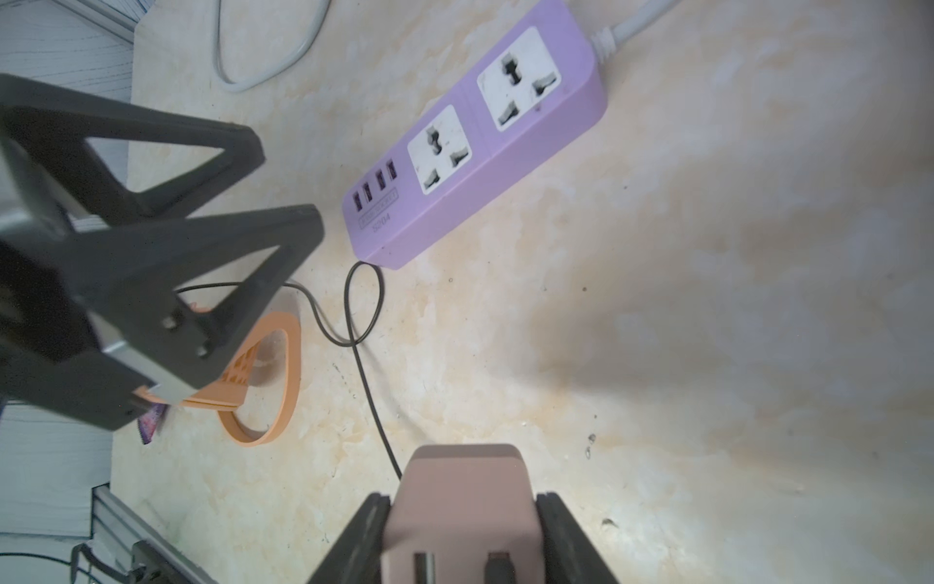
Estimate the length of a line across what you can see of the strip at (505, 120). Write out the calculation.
Physical size ~ 5.6 cm
Edges: (462, 77), (545, 161)
Size in the image = sqrt((545 - 462)**2 + (161 - 77)**2) = 118 px
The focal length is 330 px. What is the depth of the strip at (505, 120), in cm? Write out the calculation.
Depth = focal length * physical size / size in the image = 330 * 5.6 / 118 = 15.7 cm
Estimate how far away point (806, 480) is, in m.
0.120
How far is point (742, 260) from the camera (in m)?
0.131
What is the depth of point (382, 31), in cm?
23.9
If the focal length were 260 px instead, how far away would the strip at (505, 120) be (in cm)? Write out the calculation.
Depth = focal length * physical size / size in the image = 260 * 5.6 / 118 = 12.3 cm
